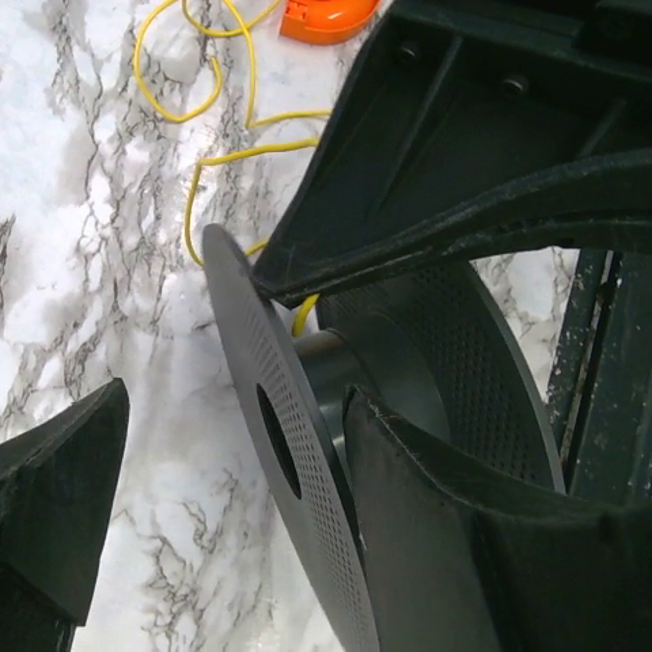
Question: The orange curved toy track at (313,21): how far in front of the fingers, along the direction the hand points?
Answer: 31.3 cm ahead.

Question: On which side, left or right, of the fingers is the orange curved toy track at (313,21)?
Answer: From what I can see, right.

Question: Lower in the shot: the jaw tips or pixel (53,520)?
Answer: Pixel (53,520) is lower in the shot.

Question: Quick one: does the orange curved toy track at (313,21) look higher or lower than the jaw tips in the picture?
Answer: In the picture, the orange curved toy track at (313,21) appears higher than the jaw tips.

